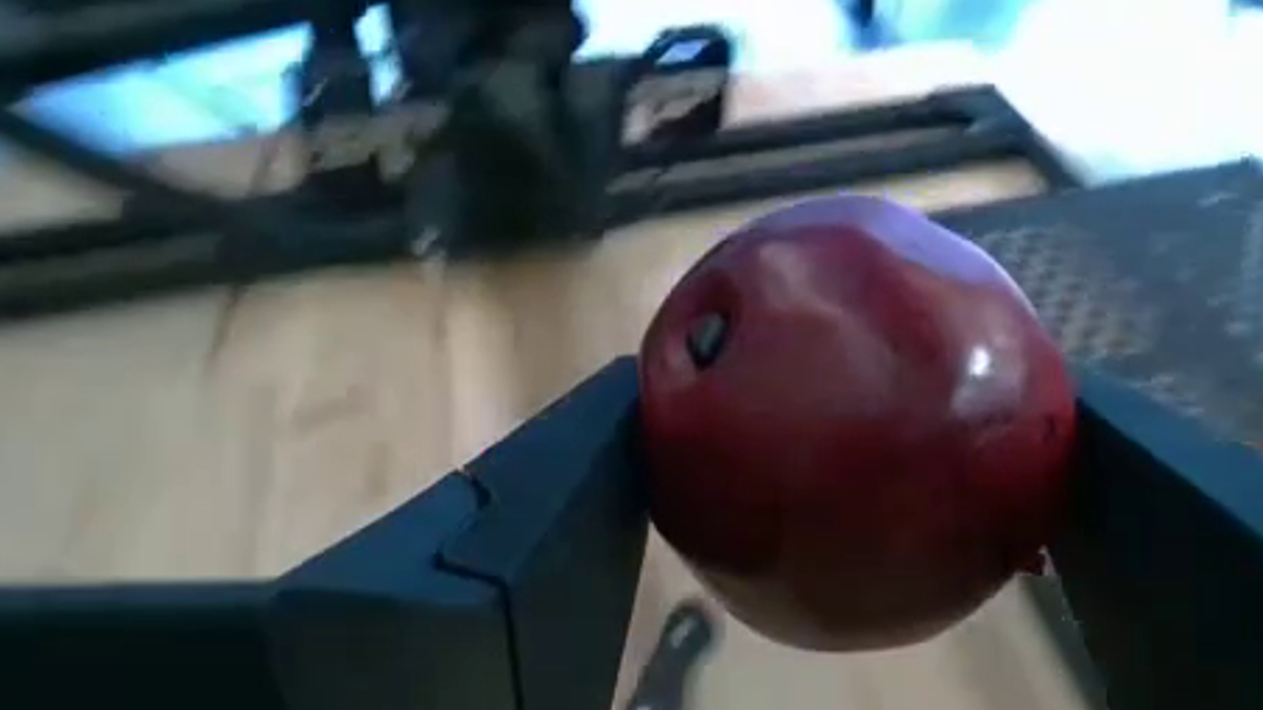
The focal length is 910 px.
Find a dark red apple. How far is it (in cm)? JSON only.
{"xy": [856, 381], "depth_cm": 8.3}
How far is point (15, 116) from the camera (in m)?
0.455
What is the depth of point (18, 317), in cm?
51.7
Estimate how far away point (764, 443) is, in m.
0.084
